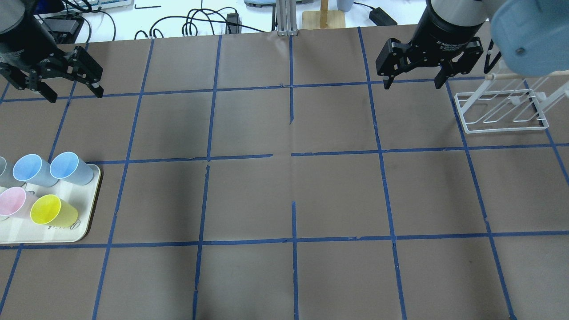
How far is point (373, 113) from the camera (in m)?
0.927
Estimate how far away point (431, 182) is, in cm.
82.8
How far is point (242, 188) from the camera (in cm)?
84.9
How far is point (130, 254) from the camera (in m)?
0.793
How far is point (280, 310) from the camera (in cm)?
71.8
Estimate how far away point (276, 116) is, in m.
0.943
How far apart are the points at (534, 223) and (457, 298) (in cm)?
28.1
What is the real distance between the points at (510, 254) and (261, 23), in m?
1.097
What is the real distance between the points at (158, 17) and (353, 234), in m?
1.128
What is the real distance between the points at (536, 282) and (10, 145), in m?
1.476
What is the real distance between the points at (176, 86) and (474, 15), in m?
0.862
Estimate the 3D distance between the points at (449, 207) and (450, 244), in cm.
9.3
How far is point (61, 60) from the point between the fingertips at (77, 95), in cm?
10.4
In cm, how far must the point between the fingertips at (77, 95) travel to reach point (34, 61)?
12.5
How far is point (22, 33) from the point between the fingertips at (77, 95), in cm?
16.4
